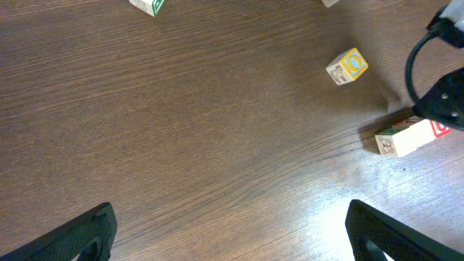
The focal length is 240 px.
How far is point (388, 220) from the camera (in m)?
0.07
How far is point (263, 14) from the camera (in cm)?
29.9
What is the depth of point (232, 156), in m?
0.29
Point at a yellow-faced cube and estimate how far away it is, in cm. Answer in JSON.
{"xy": [346, 67], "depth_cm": 28.5}
